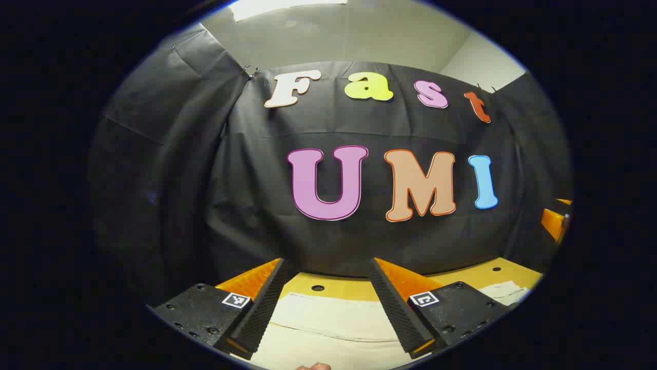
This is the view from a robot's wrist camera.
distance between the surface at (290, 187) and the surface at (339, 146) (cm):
26
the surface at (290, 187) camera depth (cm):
62
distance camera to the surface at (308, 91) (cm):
65
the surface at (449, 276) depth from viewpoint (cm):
46
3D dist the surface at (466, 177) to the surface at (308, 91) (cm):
84
